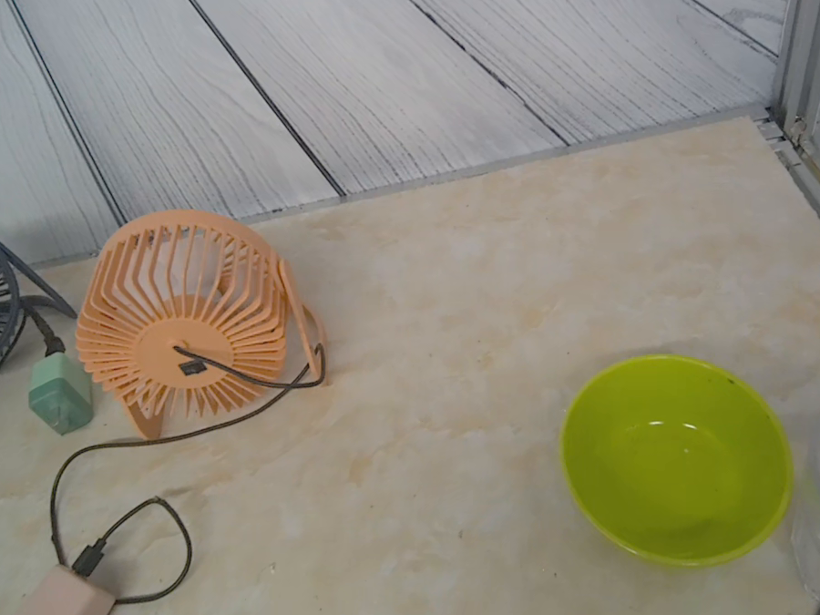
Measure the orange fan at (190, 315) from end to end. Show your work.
True size ≈ 13.1 cm
Edge pixels: (154, 213), (224, 411)
Size in the image = √((224 - 154)² + (411 - 213)²) = 210 px
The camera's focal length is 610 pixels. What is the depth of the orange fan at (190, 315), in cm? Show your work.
Depth = focal length · true size / size in the image = 610 · 13.1 / 210 = 38.1 cm
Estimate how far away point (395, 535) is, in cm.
36.3
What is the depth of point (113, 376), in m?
0.390
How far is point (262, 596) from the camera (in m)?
0.355
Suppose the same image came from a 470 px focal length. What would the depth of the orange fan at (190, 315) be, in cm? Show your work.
Depth = focal length · true size / size in the image = 470 · 13.1 / 210 = 29.3 cm
